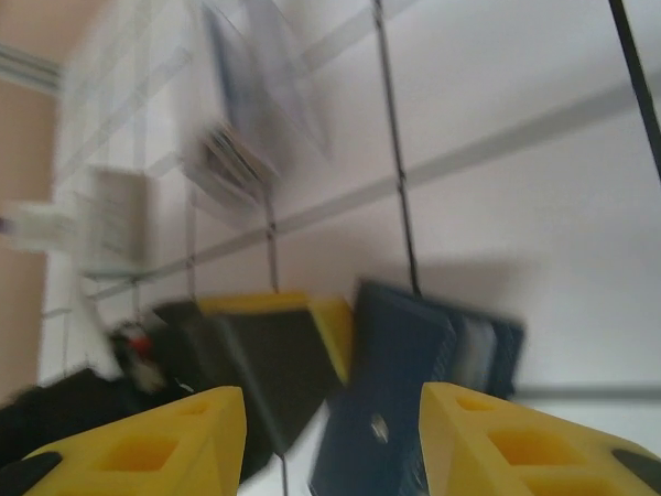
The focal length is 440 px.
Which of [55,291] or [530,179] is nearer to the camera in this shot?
[530,179]

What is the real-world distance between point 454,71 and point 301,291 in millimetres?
141

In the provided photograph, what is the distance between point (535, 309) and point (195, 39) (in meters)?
0.22

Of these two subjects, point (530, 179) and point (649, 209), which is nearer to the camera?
point (649, 209)

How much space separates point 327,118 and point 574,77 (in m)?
0.13

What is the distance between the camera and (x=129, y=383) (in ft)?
0.47

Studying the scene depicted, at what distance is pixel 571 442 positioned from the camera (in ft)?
0.21

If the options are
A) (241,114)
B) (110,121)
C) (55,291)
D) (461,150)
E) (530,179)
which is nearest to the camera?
(530,179)

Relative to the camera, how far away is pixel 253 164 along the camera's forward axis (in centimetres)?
24.4

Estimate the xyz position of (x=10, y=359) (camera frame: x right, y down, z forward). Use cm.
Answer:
(-45.9, 16.0, 61.0)

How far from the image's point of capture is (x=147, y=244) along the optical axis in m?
0.17

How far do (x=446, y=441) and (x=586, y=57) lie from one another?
157mm

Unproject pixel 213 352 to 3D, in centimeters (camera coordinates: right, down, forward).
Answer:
(-4.3, 3.8, 15.8)

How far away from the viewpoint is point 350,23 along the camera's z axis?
0.823 ft

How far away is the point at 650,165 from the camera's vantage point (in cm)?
14.6

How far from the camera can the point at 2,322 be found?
61.4 centimetres

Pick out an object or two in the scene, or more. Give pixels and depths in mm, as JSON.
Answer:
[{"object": "wallet", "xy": [410, 419], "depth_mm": 164}]

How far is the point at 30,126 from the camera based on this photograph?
70.5 cm
